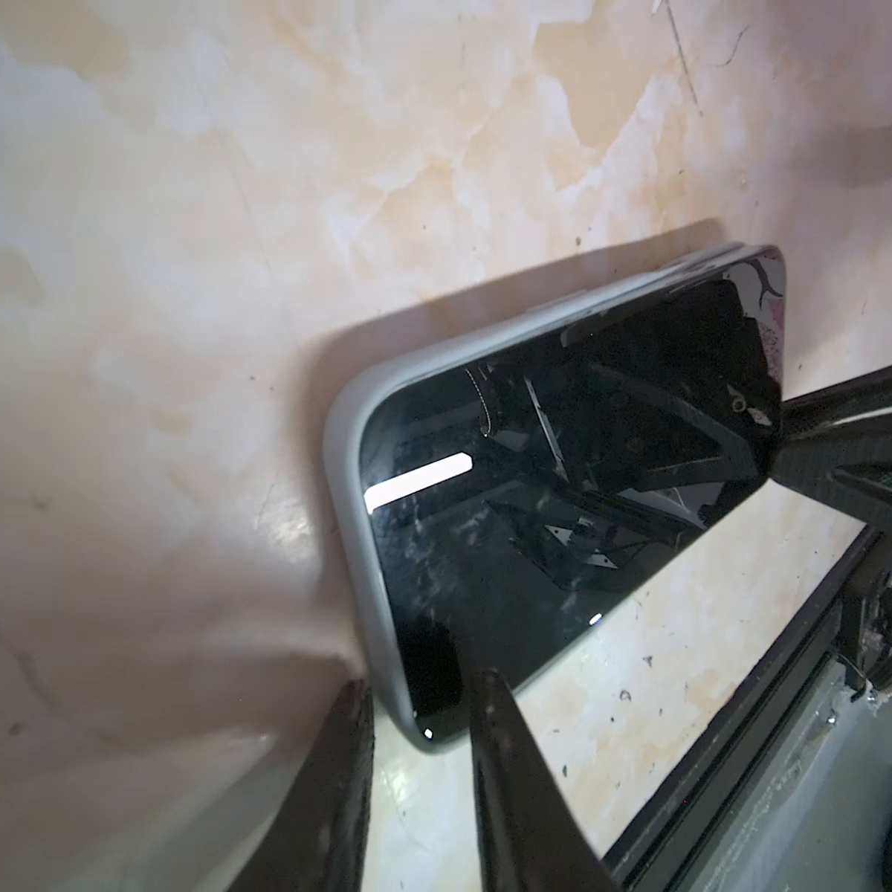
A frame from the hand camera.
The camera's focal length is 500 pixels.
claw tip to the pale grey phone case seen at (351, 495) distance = 44 millimetres
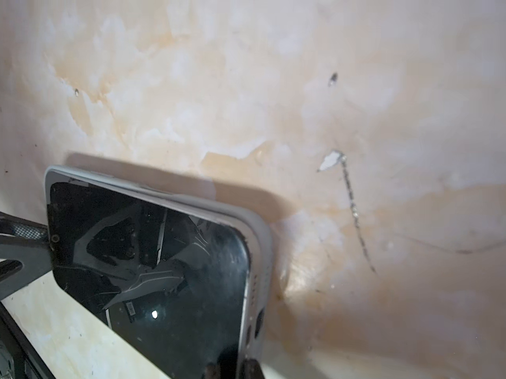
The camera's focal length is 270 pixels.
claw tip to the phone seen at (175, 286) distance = 36 millimetres
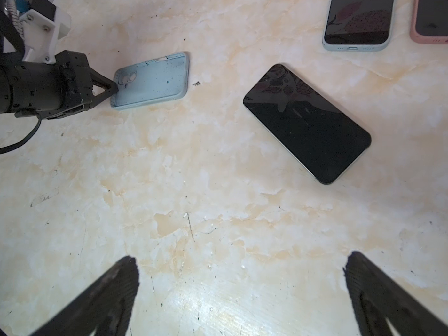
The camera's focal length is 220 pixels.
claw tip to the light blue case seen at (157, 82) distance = 327 millimetres
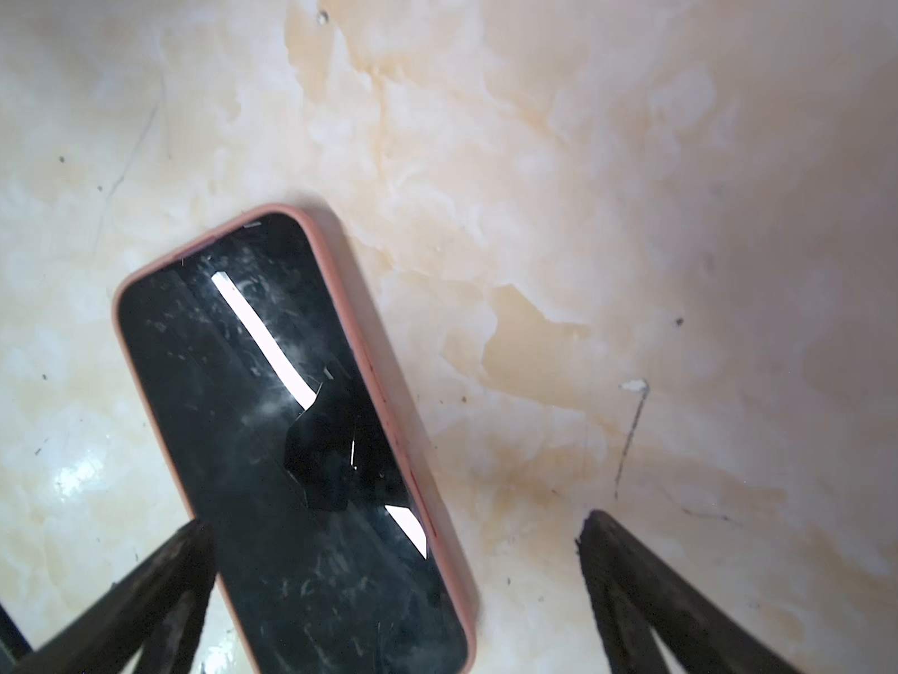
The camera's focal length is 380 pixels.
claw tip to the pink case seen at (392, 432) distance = 28 millimetres
